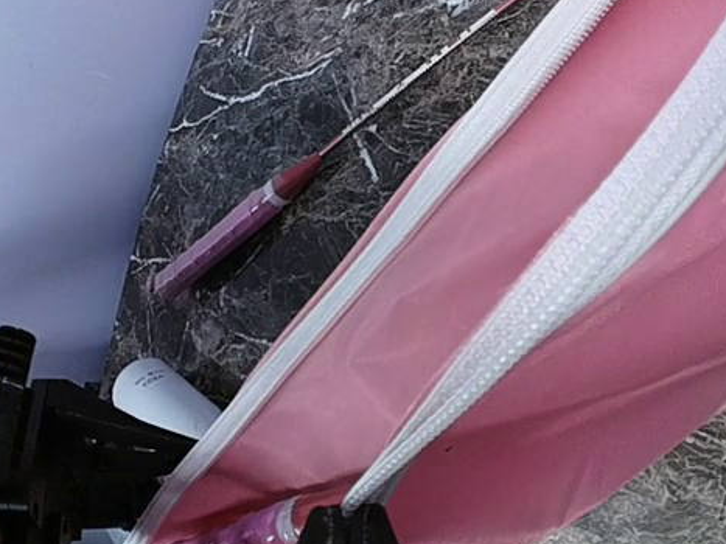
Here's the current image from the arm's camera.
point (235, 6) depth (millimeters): 556
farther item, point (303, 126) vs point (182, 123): point (182, 123)
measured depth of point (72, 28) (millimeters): 530
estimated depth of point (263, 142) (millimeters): 452
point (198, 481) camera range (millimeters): 213
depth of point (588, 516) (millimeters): 217
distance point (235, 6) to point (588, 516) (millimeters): 598
